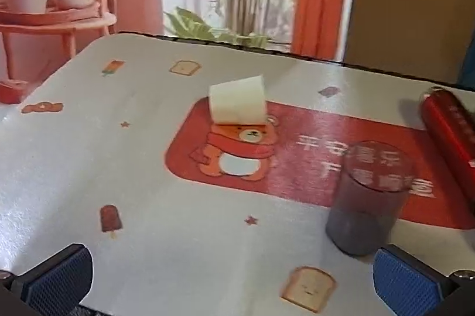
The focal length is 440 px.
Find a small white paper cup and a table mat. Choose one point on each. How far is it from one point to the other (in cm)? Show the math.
Small white paper cup: at (238, 99), depth ~ 52.3 cm
Table mat: at (178, 216), depth ~ 43.1 cm
Gap in the image plane ~ 14.0 cm
Depth gap = 52.3 - 43.1 = 9.2 cm
Distance = sqrt(gap in the image plane**2 + depth gap**2) = sqrt(14.0**2 + 9.2**2) = 16.8 cm
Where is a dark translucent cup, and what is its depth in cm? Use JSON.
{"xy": [367, 202], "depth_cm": 35.8}
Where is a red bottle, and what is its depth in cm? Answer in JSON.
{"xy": [462, 143], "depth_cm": 46.3}
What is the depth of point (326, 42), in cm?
91.7
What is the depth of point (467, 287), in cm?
8.9
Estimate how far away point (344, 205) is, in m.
0.378
